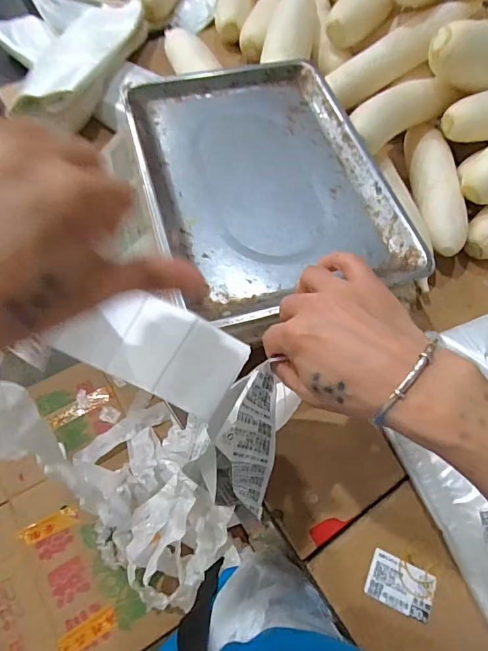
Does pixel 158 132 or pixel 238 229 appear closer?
pixel 238 229

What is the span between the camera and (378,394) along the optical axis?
8.57 inches

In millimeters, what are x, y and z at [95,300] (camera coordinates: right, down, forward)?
(-62, -11, 178)

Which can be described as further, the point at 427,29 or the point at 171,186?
the point at 427,29

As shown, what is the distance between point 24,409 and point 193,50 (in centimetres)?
56.1

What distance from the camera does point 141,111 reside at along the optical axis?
1.584 feet

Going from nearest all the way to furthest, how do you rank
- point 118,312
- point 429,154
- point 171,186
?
point 118,312, point 171,186, point 429,154

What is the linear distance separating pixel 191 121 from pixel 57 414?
3.402ft

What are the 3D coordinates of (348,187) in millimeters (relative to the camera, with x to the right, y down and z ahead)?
(113, -149, 458)

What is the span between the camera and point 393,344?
22.5 centimetres

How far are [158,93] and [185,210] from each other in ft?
0.57

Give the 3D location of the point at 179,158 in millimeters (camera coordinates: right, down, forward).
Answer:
(-71, -184, 464)

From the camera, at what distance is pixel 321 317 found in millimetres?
242

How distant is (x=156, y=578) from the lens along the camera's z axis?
1074mm

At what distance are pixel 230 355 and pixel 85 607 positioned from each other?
1.11m

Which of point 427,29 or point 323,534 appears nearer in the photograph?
point 323,534

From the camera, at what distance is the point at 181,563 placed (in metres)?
1.04

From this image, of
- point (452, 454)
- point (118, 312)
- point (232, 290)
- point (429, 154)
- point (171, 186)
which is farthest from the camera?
point (429, 154)

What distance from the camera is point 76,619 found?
1.04 m

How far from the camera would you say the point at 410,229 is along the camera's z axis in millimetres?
417

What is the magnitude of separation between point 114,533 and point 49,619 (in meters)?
0.23

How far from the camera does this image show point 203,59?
2.068ft

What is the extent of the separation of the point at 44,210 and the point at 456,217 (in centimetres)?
48.9
